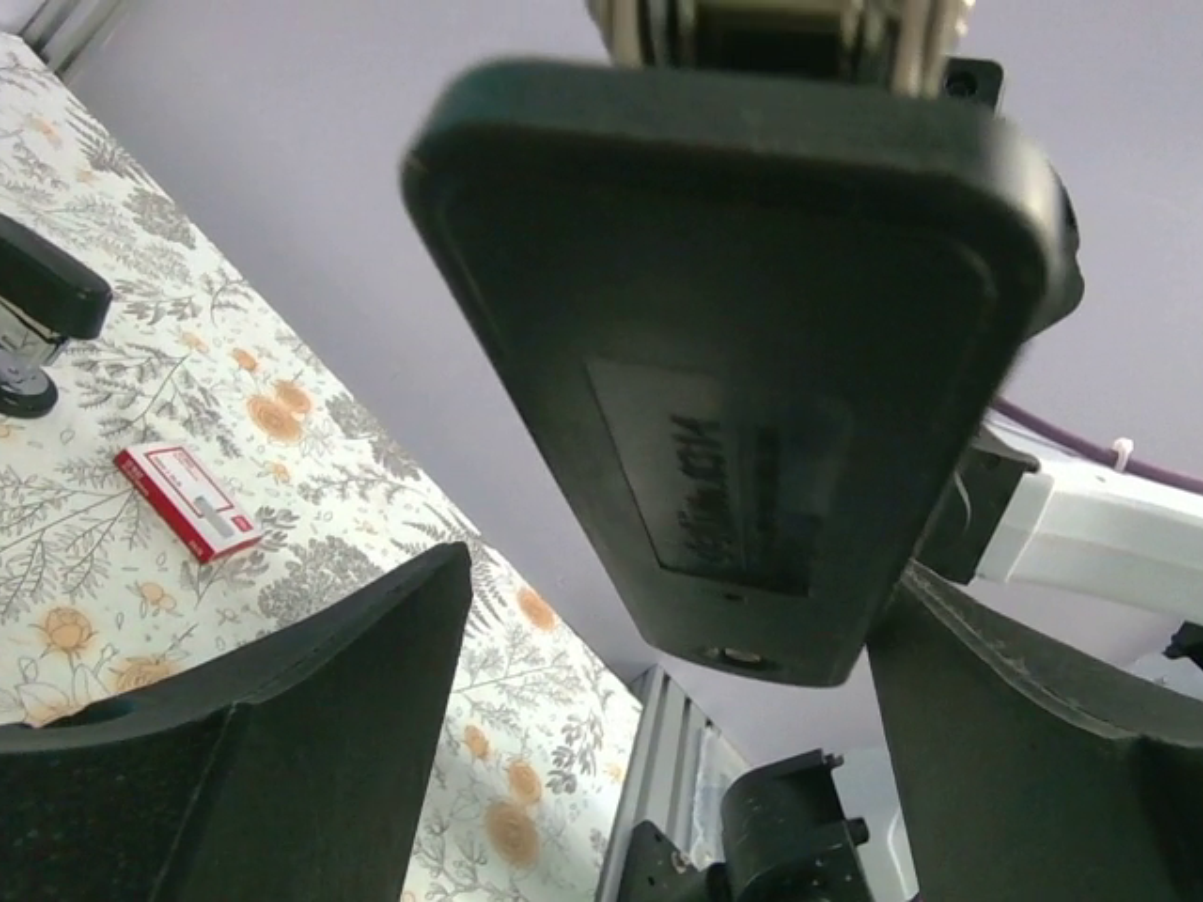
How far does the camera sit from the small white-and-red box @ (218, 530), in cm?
40.6 centimetres.
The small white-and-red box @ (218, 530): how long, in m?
0.071 metres.
